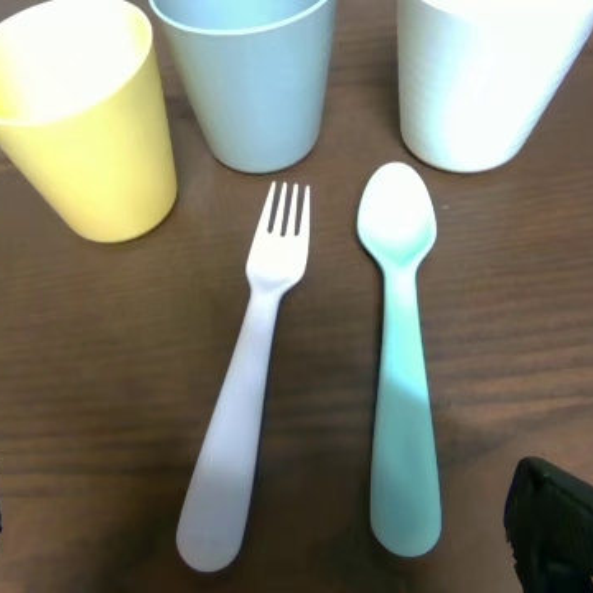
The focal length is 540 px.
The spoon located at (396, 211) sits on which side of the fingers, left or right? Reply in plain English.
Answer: For alignment with the spoon, the direction of travel is right.
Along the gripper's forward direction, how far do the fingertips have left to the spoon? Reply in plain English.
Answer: Along where the gripper points, the separation between its tips and the spoon is 16.0 cm.
